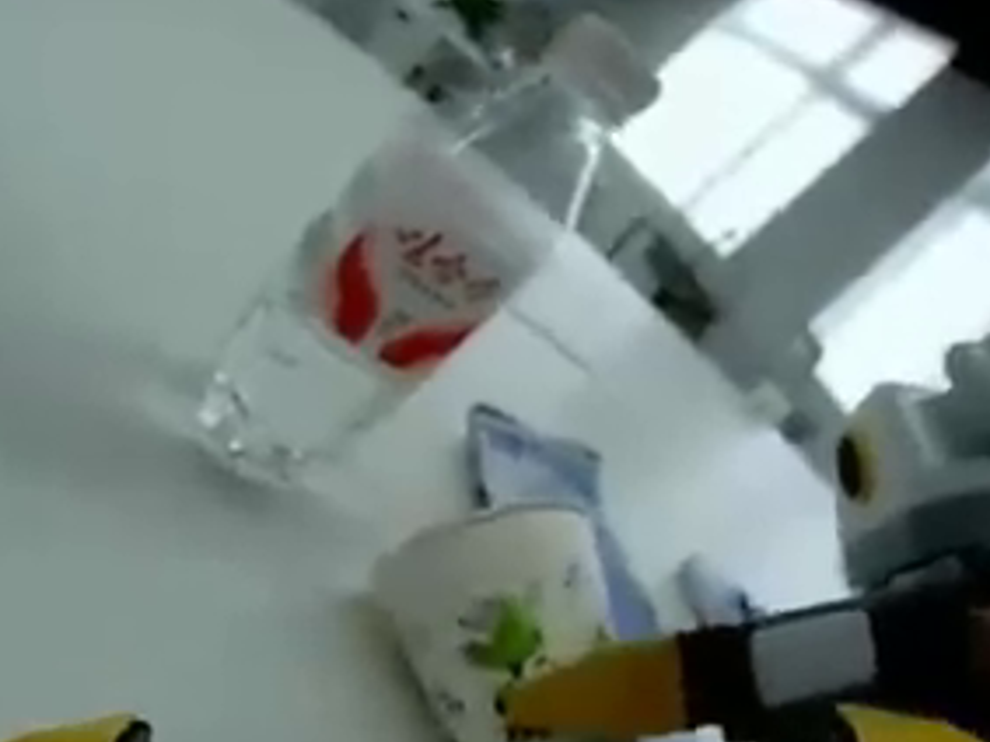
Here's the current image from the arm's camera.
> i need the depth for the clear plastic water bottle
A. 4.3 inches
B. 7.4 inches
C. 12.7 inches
B
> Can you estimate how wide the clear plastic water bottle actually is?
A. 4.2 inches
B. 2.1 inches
B
